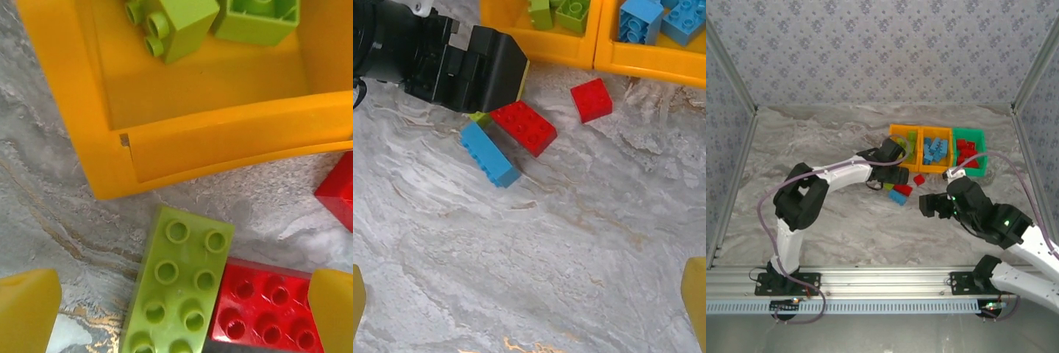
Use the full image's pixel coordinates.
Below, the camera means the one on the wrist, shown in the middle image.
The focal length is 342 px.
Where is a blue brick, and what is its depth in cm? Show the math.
Position in the image: (489, 154)
Edge pixels: (463, 128), (511, 184)
Size in the image = √((511 - 463)² + (184 - 128)²) = 74 px
True size ≈ 7.1 cm
Distance from the camera = focal length × true size / size in the image = 342 × 7.1 / 74 = 32.8 cm
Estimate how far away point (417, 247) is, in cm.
32.9
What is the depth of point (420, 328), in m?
0.301
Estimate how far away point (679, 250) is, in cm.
27.5
